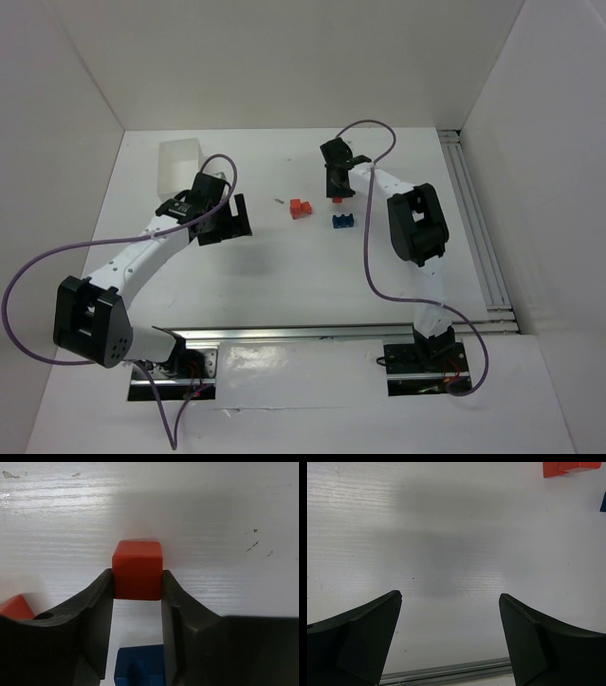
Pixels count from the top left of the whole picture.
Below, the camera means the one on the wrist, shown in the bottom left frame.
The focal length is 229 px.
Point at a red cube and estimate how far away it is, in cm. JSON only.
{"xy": [137, 569], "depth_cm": 13.4}
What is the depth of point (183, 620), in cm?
6.8
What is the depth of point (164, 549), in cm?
16.2
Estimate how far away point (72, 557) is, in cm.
16.3
